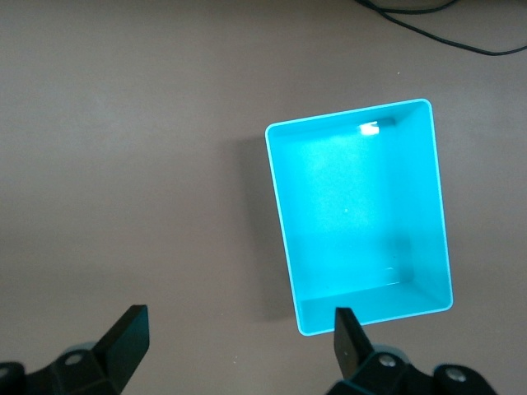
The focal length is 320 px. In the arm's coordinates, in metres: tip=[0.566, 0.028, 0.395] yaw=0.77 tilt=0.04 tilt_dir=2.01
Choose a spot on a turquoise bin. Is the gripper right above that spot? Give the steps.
Turquoise bin: at (356, 172)
Where the gripper would land: (253, 216)
Gap right in the picture ≈ 0.179 m
Gap up in the picture ≈ 0.074 m
Picture right, in the arm's axes = (cos(yaw), sin(yaw)) = (cos(0.77), sin(0.77)) = (0.718, 0.696)
Picture up, in the arm's axes = (-sin(yaw), cos(yaw)) = (-0.696, 0.718)
Move = gap right * picture right + gap up * picture up = 0.179 * (0.718, 0.696) + 0.074 * (-0.696, 0.718) = (0.077, 0.178) m
New position = tip + move = (0.566, 0.028) + (0.077, 0.178) = (0.643, 0.206) m
Length of the move = sqrt(0.077^2 + 0.178^2) = 0.194 m
Lined up (within 0.02 m)? 0.194 >= 0.02, so no
